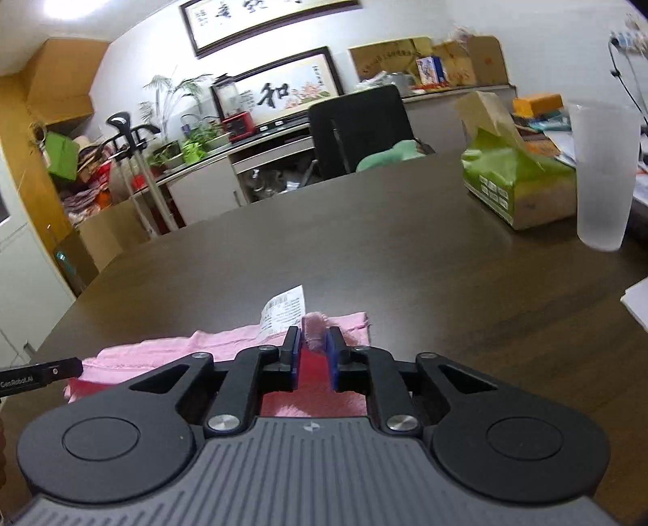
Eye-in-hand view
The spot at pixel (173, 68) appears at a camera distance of 1.6 m.
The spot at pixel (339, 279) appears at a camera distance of 0.3 m.
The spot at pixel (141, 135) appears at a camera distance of 1.3 m.
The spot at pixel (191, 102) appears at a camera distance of 1.7 m.
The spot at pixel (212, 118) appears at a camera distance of 1.8 m.
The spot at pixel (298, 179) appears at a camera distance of 1.6 m.
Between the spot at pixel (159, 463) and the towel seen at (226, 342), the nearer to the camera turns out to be the spot at pixel (159, 463).
